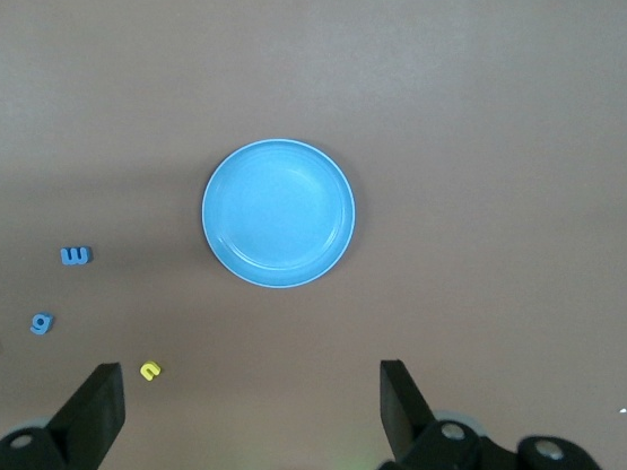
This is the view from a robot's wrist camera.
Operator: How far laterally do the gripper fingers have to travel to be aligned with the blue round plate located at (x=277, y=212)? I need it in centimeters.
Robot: 0.9 centimeters to the right.
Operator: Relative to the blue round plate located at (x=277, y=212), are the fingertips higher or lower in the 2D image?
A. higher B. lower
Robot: B
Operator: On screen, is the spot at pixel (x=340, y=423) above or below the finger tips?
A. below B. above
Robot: A
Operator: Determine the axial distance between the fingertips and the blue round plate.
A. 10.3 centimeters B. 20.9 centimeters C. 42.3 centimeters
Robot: C
